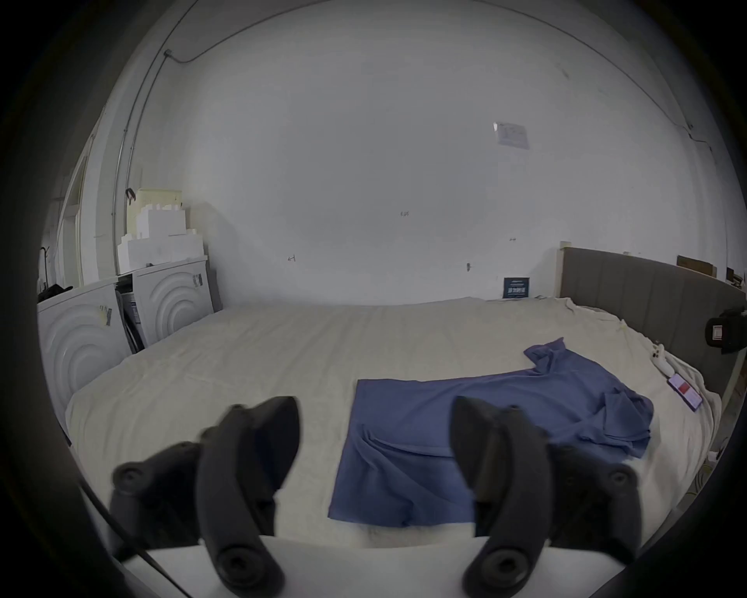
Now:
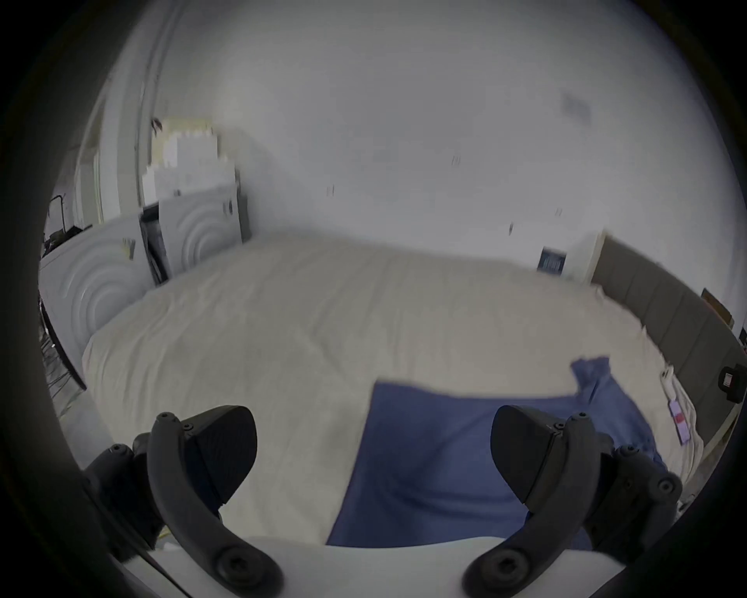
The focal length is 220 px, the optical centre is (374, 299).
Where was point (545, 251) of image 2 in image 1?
[507, 281]
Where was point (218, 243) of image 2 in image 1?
[191, 314]
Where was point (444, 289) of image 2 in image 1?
[404, 339]
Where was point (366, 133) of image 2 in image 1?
[319, 199]
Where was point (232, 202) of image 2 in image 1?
[202, 274]
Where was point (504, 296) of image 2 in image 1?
[467, 333]
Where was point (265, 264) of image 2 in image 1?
[232, 334]
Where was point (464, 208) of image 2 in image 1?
[419, 257]
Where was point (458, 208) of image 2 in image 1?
[413, 259]
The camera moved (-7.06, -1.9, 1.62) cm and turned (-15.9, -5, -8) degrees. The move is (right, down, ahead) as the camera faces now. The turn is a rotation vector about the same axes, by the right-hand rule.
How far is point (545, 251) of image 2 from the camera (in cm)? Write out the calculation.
In image 1: (507, 281)
Lens distortion: too large to triangulate
Depth ≈ 95.5 cm
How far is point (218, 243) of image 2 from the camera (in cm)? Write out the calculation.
In image 1: (191, 314)
Lens distortion: too large to triangulate
Depth ≈ 102.5 cm
